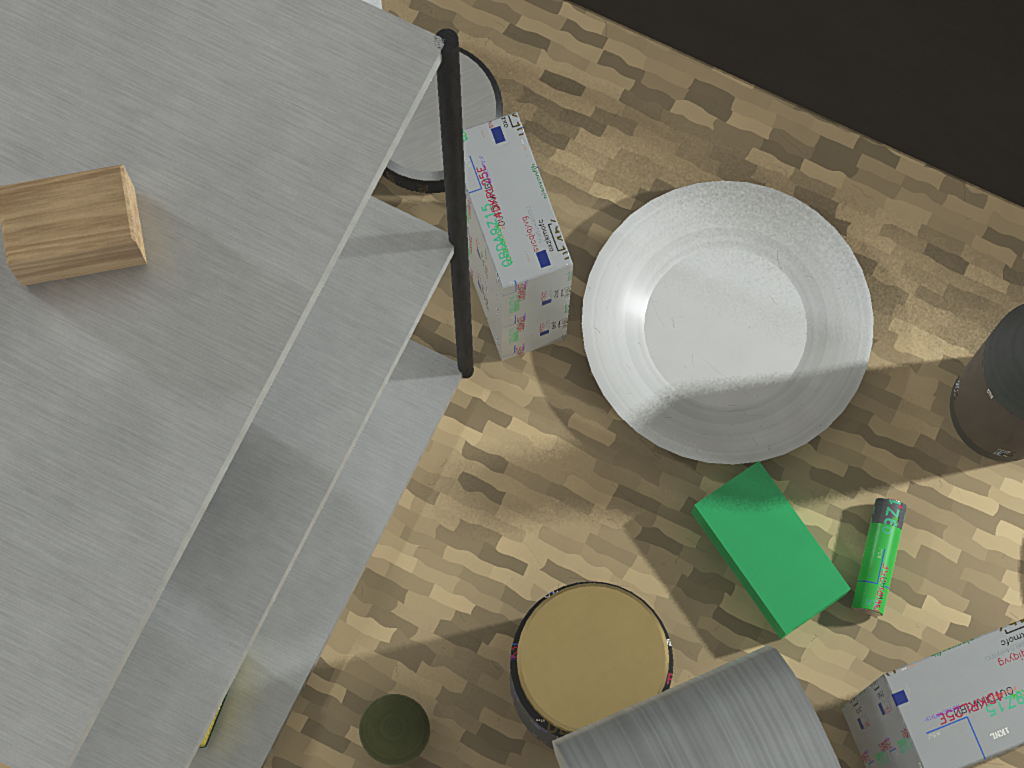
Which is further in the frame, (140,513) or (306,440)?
(306,440)

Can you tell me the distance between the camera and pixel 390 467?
60.68 inches

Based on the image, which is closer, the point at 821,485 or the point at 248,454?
the point at 248,454

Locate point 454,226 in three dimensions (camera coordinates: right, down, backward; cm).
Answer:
(-2.7, -7.3, -124.8)

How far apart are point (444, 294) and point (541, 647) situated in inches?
10.00

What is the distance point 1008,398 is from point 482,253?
29.1 cm

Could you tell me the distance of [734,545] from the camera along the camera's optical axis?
1.518m

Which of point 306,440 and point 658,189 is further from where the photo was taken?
point 658,189

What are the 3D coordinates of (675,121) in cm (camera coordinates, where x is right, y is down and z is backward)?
(9.7, -15.6, -159.9)

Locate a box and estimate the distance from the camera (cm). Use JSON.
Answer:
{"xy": [514, 240], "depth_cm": 140.7}

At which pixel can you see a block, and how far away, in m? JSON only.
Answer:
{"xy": [770, 550], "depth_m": 1.517}

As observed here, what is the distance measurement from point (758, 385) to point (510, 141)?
23.9 cm

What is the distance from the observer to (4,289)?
991mm

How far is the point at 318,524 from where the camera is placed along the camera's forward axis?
5.033 ft

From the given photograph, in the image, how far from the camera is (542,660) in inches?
55.74

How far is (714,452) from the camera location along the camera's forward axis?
5.046 ft

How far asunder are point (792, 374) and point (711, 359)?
48 millimetres

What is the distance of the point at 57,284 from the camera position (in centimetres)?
99.1

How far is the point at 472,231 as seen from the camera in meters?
1.462
